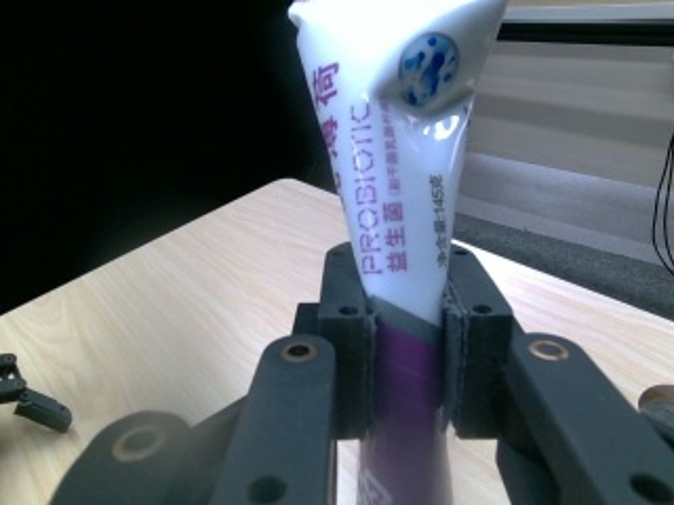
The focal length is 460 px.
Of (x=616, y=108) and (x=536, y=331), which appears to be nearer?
(x=536, y=331)

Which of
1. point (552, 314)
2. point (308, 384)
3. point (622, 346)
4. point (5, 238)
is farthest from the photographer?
point (5, 238)

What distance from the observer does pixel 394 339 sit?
8.3cm

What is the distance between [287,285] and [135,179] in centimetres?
59.9

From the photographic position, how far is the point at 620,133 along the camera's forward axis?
4.144 feet

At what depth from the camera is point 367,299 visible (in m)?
0.084

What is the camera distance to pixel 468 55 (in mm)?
74

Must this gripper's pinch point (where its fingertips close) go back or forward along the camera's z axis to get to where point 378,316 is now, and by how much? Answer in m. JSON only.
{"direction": "back", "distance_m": 0.029}

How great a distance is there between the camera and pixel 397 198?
0.078 metres

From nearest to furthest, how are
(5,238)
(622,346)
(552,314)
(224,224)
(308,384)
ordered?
(308,384) → (622,346) → (552,314) → (224,224) → (5,238)

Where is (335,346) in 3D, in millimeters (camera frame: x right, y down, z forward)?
(0, 16, 78)

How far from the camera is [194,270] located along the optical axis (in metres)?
0.529

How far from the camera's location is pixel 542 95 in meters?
1.375

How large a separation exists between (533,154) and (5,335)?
4.898ft

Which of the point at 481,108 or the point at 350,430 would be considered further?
the point at 481,108

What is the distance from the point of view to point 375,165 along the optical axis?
0.253 feet

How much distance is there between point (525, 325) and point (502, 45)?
50.30 inches

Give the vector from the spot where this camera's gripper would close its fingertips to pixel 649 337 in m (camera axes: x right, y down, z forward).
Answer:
(0.225, 0.059, 0.225)

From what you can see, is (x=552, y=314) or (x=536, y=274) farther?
(x=536, y=274)

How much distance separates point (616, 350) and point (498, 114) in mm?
1354

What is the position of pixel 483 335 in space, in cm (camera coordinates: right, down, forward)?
(2.4, 1.4, 7.5)

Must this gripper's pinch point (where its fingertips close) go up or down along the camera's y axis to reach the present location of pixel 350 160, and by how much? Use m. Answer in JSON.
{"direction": "up", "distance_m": 0.022}

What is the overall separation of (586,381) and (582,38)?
102.2 cm

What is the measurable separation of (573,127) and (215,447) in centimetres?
153.8

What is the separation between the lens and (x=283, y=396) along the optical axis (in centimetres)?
6.1

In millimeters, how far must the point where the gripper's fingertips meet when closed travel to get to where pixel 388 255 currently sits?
32

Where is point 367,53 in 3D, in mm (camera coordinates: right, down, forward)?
(5, -32, 72)
